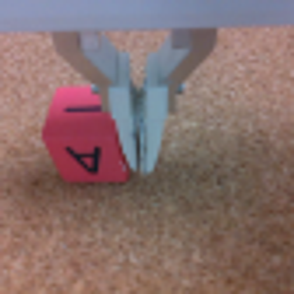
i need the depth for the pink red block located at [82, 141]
roughly 15.7 centimetres
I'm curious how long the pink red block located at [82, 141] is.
roughly 4.6 centimetres
